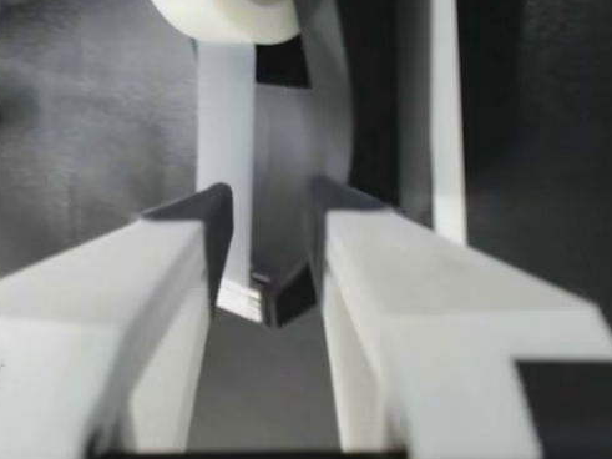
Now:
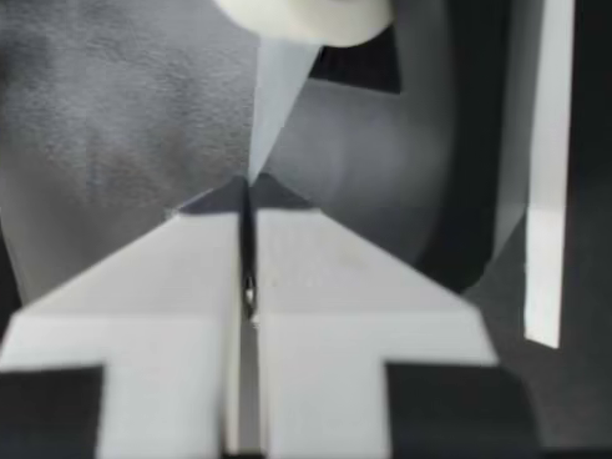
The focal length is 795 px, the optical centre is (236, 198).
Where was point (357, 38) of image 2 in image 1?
[276, 37]
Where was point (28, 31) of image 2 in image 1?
[0, 66]
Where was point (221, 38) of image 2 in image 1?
[172, 61]
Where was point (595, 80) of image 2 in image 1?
[482, 76]
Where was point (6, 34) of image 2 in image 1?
out of view
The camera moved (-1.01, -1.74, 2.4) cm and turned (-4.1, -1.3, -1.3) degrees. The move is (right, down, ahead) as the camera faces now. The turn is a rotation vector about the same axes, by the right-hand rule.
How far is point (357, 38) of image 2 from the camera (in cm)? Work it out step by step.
Same point in image 1: (276, 37)
Lens distortion: small
Without the rotation = (276, 37) rotated by (4.1, 1.3, 1.3) degrees = (299, -22)
Disparity in y = -22 - 38 = -60 px
Pixels from centre = -22 - 198 = -220 px
Depth = (focal length * move down - pixels from centre * move ahead) / disparity = (795 * (-1.74) - (-220) * 2.4) / (-60) = (-1383.3 - (-528)) / (-60) = -855.3 / (-60) = 14.3 cm
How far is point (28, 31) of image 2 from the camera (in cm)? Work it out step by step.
Same point in image 1: (0, 66)
Lens distortion: small
Without the rotation = (0, 66) rotated by (4.1, 1.3, 1.3) degrees = (20, 3)
Disparity in y = 3 - 31 = -28 px
Pixels from centre = 3 - 198 = -195 px
Depth = (focal length * move down - pixels from centre * move ahead) / disparity = (795 * (-1.74) - (-195) * 2.4) / (-28) = (-1383.3 - (-468)) / (-28) = -915.3 / (-28) = 32.7 cm
